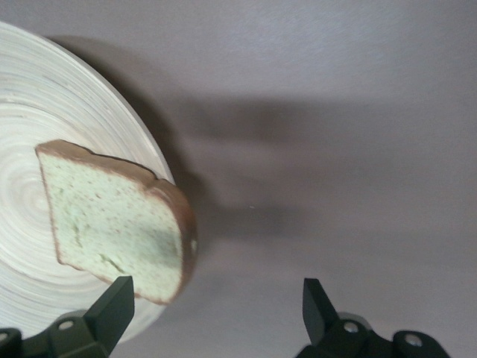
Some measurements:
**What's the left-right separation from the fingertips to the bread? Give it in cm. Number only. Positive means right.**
-7.8

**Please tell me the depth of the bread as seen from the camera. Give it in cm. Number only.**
22.0

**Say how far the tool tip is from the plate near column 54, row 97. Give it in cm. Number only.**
19.5

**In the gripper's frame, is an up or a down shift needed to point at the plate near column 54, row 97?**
up

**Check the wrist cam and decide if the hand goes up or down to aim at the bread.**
up

